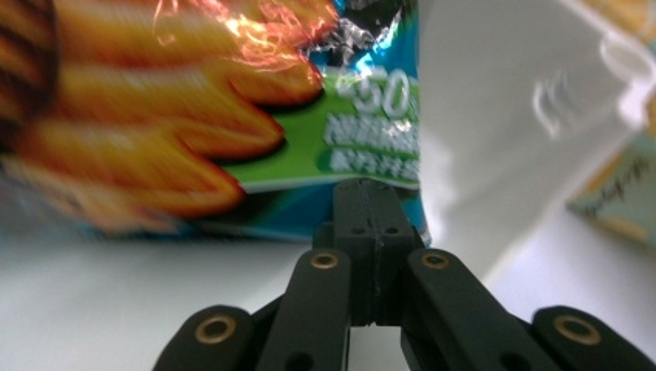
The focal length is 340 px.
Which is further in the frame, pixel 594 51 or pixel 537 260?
pixel 537 260

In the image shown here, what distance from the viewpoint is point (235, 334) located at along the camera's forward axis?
5.5 cm

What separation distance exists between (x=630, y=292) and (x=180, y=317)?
209 millimetres

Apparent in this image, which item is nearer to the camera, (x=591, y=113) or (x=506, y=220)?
(x=591, y=113)

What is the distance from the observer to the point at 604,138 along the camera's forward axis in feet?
0.306

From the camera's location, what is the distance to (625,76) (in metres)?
0.095

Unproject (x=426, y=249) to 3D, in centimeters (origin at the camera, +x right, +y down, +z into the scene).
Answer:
(2.2, 1.4, 7.6)

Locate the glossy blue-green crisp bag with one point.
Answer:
[232,116]

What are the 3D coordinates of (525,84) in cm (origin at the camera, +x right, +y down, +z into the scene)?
(7.3, -3.8, 12.4)

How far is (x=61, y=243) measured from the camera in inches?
4.80

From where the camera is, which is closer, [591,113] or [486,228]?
[591,113]

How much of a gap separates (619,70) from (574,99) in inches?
0.50

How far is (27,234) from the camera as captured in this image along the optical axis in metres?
0.120

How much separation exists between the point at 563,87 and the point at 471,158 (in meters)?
0.048

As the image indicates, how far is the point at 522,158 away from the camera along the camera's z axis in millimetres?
122

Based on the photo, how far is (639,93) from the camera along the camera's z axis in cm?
9.1

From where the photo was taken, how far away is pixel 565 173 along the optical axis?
0.105 m

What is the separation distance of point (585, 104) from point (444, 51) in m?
0.060
